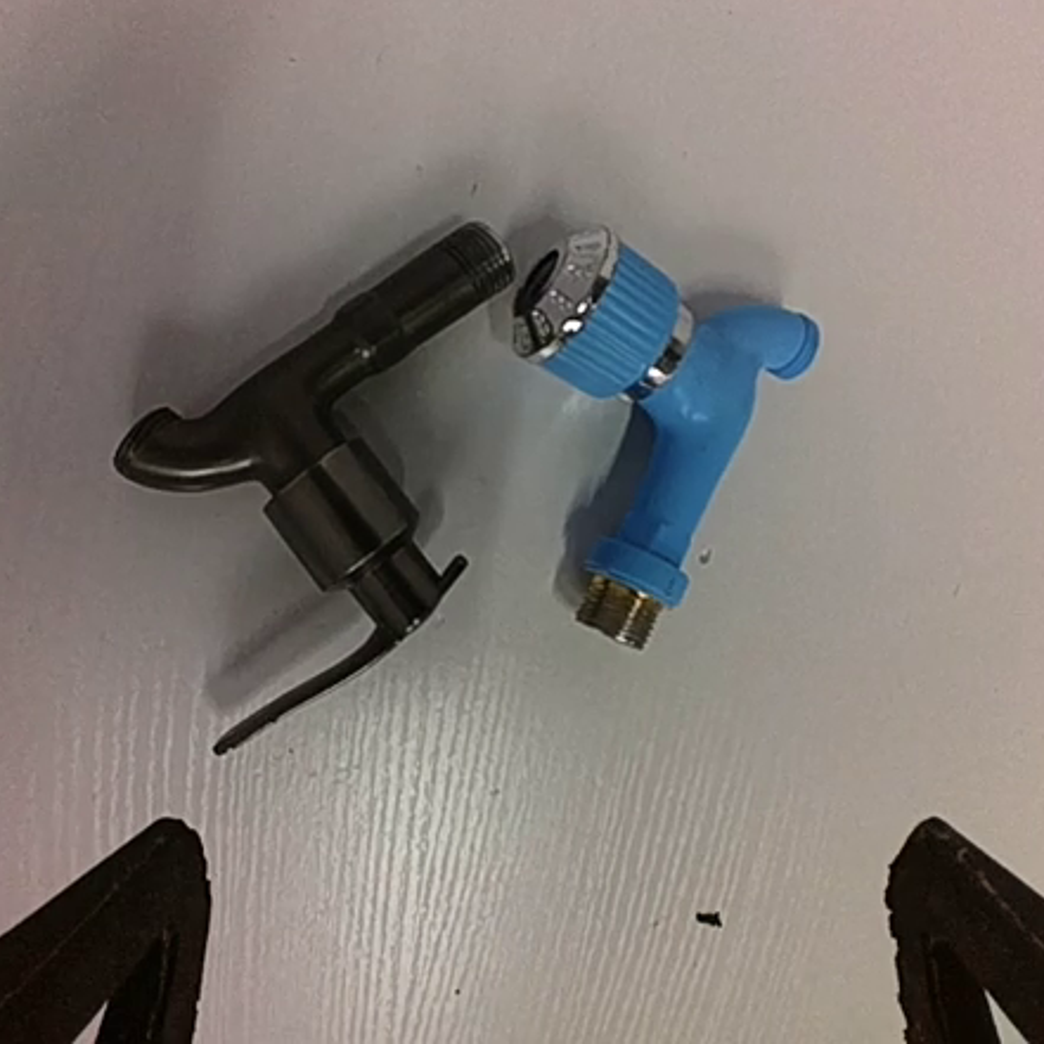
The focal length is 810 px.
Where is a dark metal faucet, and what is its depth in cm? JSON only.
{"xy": [337, 510], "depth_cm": 17.5}
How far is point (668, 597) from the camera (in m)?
0.199
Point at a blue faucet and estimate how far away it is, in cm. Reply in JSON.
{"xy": [602, 316], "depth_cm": 18.4}
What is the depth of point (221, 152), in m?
0.191
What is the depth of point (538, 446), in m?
0.216
